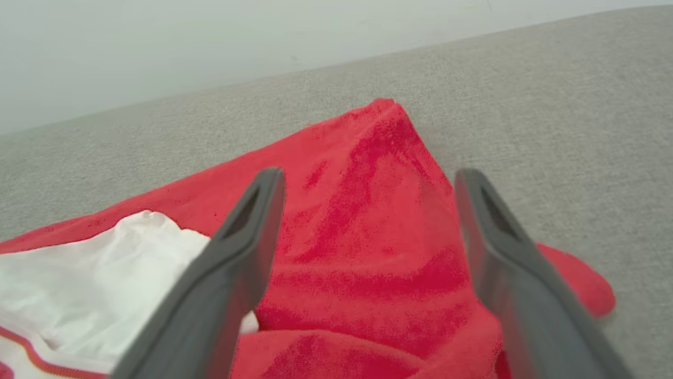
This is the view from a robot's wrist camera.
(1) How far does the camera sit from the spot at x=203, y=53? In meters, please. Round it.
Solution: 0.60
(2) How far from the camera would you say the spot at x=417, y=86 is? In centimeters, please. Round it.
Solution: 34
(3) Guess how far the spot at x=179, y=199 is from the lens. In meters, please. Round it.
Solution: 0.29
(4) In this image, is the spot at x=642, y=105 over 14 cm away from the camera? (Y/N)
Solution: Y.
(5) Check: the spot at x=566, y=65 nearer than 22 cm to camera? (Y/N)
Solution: N.
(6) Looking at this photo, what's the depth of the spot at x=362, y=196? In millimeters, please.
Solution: 242
